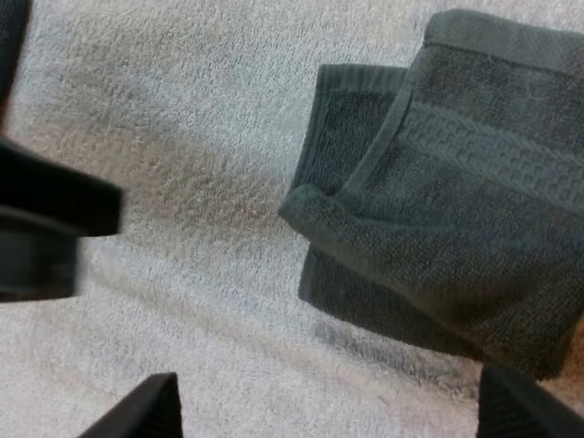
the spot at pixel (342,207) distance from lens (centimeters)	30.8
the spot at pixel (433,156) depth (centimeters)	27.4
foreground pick, the spot at pixel (453,97) vs the spot at pixel (361,352)	spot at pixel (453,97)
closest to lens, the spot at pixel (201,192) or the spot at pixel (485,234)	spot at pixel (485,234)
the spot at pixel (471,46) depth from viewpoint (centimeters)	29.0
